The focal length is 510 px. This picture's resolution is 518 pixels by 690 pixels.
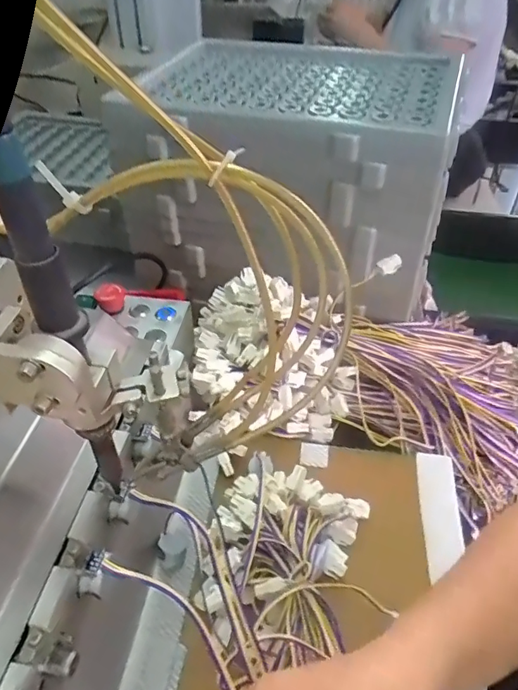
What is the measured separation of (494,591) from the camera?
0.938ft

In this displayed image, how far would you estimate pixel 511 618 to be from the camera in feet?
0.938

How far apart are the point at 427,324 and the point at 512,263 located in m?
0.847

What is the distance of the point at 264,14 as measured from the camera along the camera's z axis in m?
1.115

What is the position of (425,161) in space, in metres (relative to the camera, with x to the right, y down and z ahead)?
(0.175, -0.193, 0.532)

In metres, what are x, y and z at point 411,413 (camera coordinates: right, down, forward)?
(0.171, 0.076, 0.567)

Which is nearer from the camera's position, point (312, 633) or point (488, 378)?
point (312, 633)

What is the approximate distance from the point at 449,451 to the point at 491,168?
4.929 feet

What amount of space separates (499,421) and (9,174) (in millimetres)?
966

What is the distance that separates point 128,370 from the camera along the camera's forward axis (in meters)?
0.371

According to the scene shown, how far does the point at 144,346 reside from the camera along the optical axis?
38.5 centimetres

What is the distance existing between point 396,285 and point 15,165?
0.793m

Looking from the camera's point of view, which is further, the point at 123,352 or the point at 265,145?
the point at 265,145

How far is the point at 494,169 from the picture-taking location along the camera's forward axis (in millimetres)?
1745

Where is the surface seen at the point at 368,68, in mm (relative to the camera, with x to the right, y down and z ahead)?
(143, -362, 665)

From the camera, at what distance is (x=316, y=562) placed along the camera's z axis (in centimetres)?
40.9

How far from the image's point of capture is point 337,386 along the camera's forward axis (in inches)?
21.83

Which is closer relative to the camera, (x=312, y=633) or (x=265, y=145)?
(x=312, y=633)

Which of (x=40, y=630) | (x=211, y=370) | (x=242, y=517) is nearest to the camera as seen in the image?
(x=40, y=630)

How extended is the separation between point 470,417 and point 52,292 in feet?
1.638

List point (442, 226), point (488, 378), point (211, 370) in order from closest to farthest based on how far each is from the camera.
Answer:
point (211, 370) → point (488, 378) → point (442, 226)

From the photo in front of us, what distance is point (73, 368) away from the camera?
0.650 feet

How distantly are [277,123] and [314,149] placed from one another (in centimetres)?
4.7
